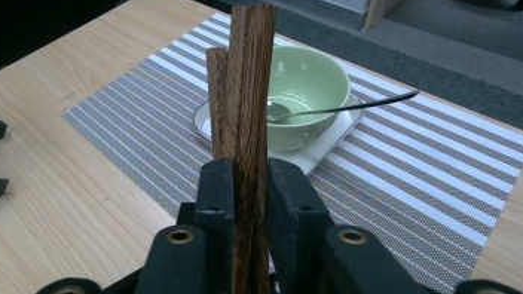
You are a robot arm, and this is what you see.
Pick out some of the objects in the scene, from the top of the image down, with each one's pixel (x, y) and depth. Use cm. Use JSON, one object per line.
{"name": "light green bowl", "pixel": [302, 79], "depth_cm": 35.4}
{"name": "spoon", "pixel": [275, 112], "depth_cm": 35.0}
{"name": "white plate", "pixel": [308, 156], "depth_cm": 33.5}

